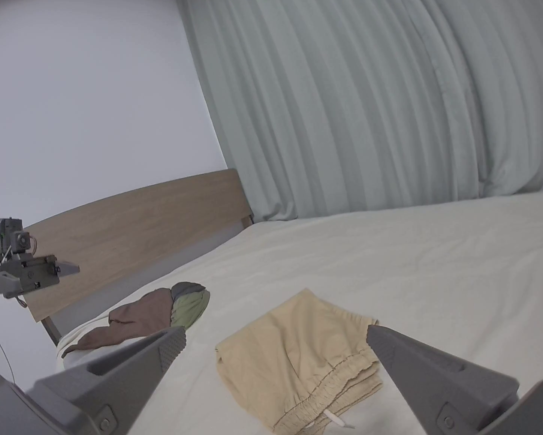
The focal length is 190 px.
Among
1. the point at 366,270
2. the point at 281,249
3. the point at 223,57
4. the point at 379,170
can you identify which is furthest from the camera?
the point at 223,57

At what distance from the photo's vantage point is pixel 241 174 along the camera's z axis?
145.9cm

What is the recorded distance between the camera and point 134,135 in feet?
3.280

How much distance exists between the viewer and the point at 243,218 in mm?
1508

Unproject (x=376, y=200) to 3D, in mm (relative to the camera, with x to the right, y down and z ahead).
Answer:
(596, -100, 1021)

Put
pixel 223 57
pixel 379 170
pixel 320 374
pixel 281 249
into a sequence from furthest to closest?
1. pixel 223 57
2. pixel 379 170
3. pixel 281 249
4. pixel 320 374

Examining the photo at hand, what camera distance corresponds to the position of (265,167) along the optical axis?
1.356m

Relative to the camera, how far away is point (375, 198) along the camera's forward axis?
3.344 ft

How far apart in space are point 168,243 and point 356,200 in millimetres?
1118

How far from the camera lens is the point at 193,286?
24.09 inches

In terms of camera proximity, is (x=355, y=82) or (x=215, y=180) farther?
(x=215, y=180)

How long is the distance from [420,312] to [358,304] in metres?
0.129

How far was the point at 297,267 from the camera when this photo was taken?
0.632 meters

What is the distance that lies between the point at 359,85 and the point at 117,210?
4.599 ft

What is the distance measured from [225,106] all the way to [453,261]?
5.162ft

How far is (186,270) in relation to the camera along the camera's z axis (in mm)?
898

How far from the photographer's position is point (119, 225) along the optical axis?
0.834 meters

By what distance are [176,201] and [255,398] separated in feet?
3.656

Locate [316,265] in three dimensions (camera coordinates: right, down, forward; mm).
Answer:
(145, 155, 606)

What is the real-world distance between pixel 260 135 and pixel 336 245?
0.955 metres

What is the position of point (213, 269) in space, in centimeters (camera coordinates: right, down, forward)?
(-25.3, 22.5, 81.4)

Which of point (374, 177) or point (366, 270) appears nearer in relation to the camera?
point (366, 270)

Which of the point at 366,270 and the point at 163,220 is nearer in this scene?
the point at 366,270
